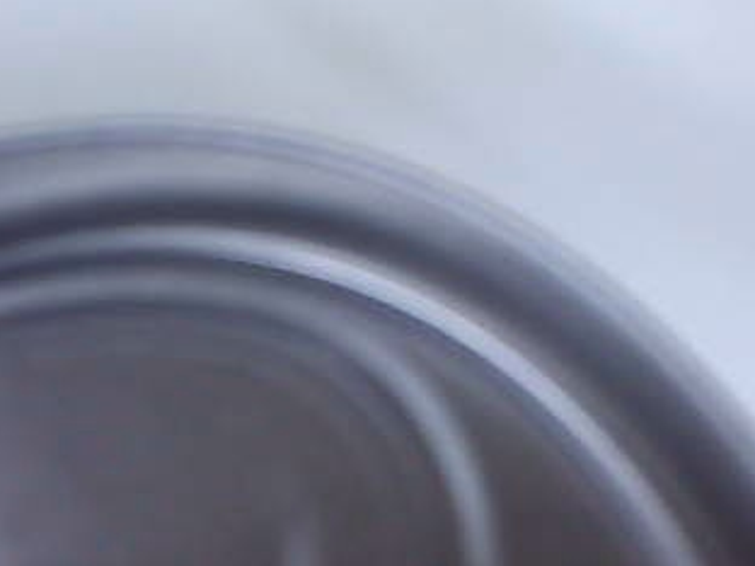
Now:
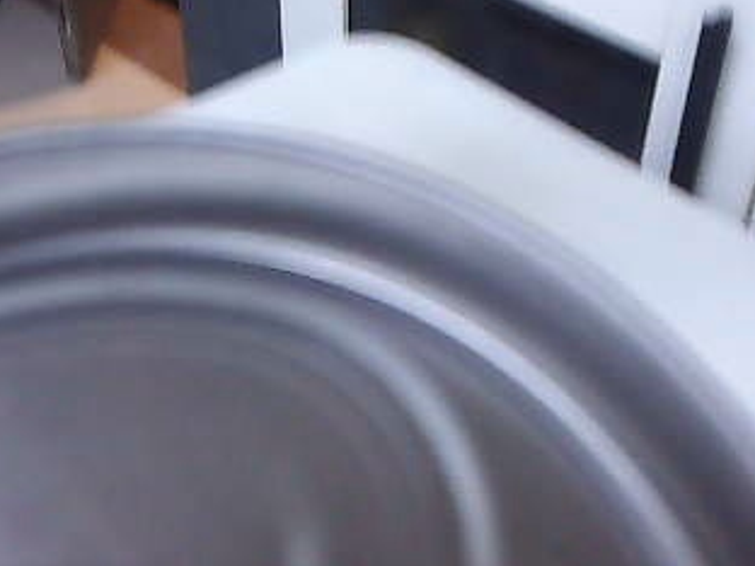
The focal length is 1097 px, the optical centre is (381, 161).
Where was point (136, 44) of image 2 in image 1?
out of view
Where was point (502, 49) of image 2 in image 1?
out of view
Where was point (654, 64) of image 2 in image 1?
out of view
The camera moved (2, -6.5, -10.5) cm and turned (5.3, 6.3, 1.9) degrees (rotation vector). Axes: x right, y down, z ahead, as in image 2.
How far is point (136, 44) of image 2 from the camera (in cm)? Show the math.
Match in image 1: out of view, so can't triangulate
Depth by eye ≈ 212.2 cm
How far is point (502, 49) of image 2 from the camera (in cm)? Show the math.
Match in image 1: out of view, so can't triangulate
Depth by eye ≈ 69.7 cm
